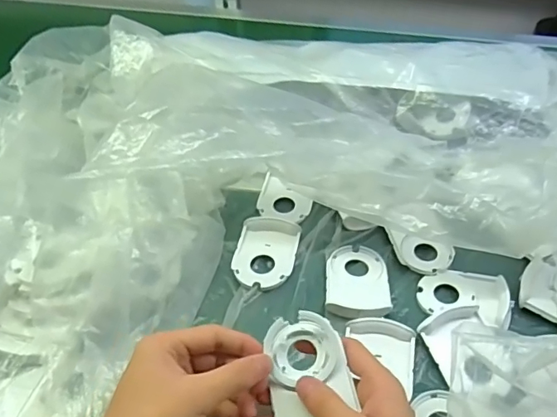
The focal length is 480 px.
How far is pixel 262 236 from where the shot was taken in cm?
48.9

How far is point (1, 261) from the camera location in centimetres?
42.2

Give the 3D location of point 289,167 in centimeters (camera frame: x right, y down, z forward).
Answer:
(1.1, -3.6, 44.0)

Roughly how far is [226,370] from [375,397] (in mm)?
96

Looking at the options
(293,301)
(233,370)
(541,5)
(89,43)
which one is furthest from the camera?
(541,5)

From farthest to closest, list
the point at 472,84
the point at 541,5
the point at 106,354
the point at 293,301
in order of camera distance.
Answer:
the point at 541,5, the point at 472,84, the point at 293,301, the point at 106,354

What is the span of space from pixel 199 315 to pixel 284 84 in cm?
26.4

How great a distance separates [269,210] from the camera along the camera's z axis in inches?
20.61

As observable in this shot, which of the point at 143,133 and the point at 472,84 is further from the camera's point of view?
the point at 472,84

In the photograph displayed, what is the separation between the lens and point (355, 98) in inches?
21.07

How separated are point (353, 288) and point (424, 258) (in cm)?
8.2

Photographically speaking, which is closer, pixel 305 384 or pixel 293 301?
pixel 305 384

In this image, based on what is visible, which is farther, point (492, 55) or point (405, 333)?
point (492, 55)

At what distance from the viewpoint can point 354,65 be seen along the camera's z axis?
1.809ft

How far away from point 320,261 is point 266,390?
159 mm

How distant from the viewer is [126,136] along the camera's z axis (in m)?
0.387

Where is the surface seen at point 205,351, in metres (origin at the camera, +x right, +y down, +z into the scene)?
(-0.050, 0.099, 0.338)

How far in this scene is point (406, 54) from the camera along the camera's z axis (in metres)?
0.583

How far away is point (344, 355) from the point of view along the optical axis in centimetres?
32.9

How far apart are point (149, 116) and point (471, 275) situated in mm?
317

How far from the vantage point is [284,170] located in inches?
17.28

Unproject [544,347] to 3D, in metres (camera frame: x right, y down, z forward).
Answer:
(0.160, 0.084, 0.275)

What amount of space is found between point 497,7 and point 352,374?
5.682ft
